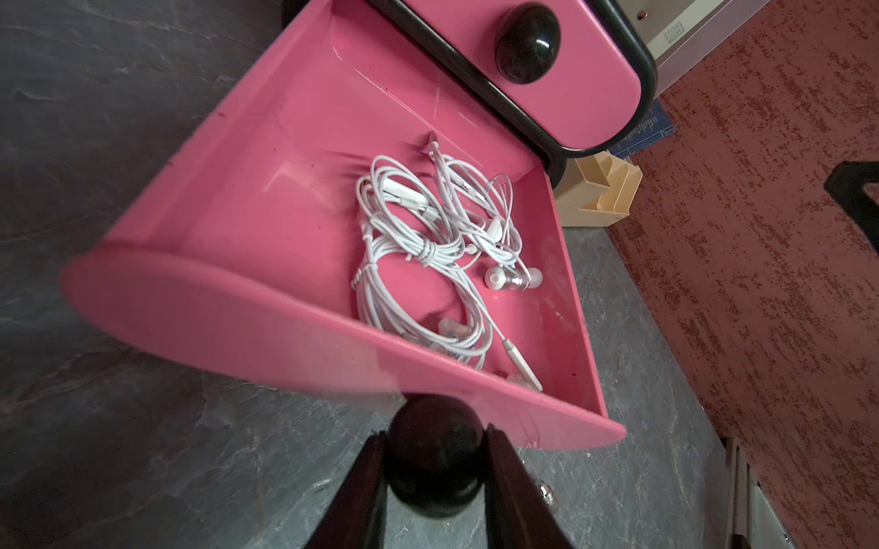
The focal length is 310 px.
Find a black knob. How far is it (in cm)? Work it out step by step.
Position in the image: (529, 35)
Edges: (497, 35), (558, 51)
Apparent size = sqrt((558 - 497)^2 + (51 - 35)^2) = 63 px
Actual size ≈ 2.9 cm
Distance = focal length * actual size / apparent size = 310 * 2.9 / 63 = 14.3 cm
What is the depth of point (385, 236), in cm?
13.7
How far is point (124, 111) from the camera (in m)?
0.170
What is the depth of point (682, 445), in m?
0.426
